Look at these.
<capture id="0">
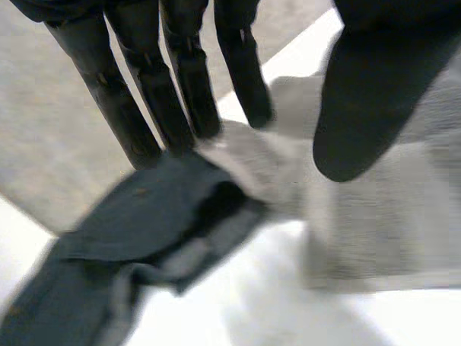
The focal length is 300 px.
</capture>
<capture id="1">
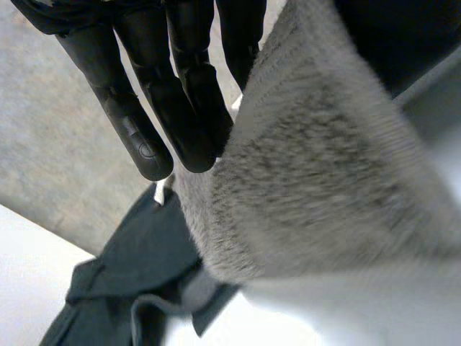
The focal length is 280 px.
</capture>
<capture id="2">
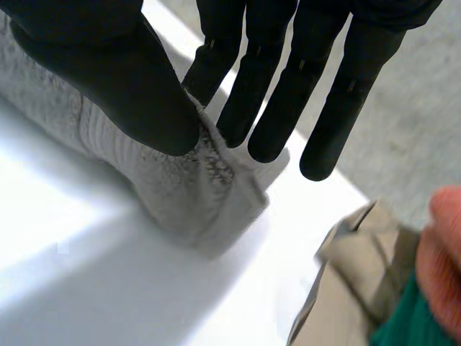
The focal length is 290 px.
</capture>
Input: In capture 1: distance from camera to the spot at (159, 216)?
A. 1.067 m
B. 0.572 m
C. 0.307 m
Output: C
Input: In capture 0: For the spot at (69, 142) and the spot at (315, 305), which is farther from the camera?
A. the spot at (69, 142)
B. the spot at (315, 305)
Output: A
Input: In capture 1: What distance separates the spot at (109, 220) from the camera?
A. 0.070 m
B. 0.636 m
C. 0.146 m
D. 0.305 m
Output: B
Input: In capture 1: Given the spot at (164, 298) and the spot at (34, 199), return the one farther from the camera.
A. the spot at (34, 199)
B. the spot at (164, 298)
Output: A
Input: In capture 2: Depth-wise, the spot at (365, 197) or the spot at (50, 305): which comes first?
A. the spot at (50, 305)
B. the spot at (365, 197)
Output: A
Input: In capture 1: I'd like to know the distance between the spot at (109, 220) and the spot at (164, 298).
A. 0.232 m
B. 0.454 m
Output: B
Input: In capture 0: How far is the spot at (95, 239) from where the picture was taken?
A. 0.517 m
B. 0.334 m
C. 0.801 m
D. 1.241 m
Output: B
